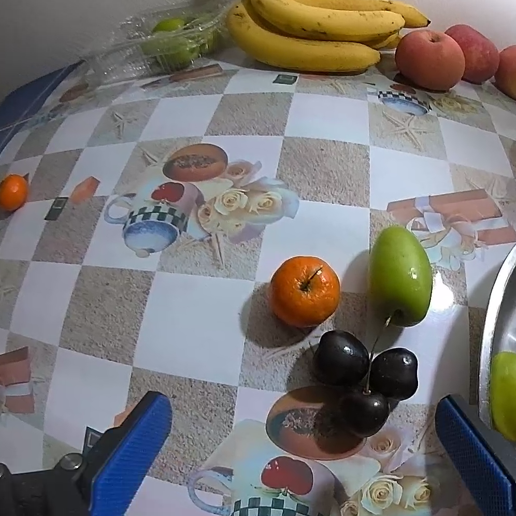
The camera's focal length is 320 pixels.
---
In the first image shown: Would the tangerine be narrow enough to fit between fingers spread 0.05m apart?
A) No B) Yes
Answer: B
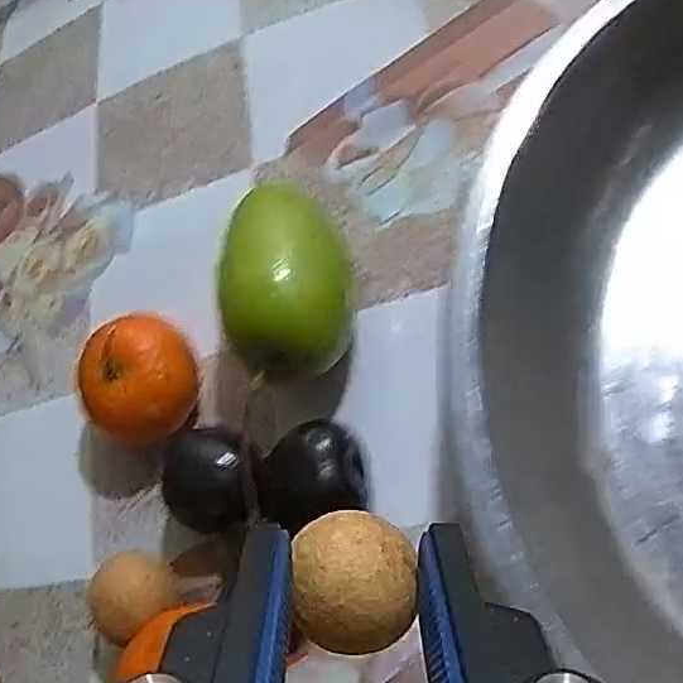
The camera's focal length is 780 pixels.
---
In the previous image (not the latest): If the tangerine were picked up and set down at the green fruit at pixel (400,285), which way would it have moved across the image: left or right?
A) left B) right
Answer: B
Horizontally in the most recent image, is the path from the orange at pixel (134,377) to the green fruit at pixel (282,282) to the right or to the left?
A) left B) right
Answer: B
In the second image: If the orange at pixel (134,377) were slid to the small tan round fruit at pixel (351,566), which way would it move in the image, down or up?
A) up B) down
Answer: B
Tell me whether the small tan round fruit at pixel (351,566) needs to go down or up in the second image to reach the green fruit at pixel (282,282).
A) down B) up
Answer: B
